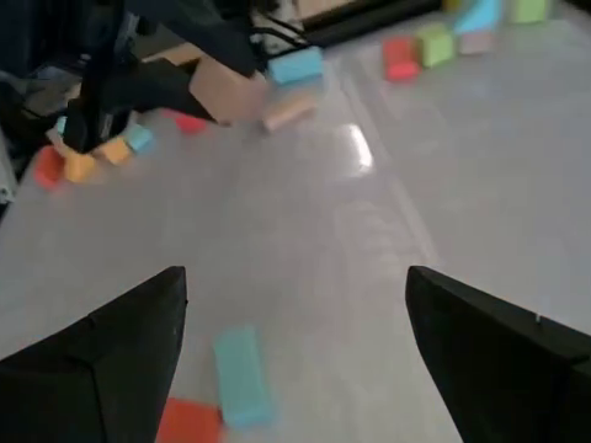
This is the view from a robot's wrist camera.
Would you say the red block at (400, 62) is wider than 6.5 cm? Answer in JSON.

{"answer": false}

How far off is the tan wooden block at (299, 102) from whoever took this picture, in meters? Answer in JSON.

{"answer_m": 0.450}

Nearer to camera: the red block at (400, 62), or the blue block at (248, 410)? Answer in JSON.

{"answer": "blue block"}

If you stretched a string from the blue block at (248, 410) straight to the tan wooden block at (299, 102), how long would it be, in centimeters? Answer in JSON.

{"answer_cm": 32.5}

